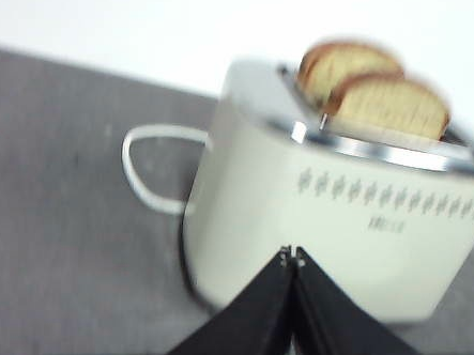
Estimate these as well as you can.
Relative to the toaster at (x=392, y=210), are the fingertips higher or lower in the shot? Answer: lower
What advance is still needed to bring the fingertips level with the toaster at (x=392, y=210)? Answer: 0.224 metres
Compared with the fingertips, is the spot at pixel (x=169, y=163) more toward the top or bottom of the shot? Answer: top
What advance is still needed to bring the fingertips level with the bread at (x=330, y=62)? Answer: 0.288 metres
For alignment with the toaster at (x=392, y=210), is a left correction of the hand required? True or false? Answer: false
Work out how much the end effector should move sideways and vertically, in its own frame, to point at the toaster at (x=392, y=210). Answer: right: 0.078 metres / down: 0.092 metres
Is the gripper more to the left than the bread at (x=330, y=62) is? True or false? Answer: true
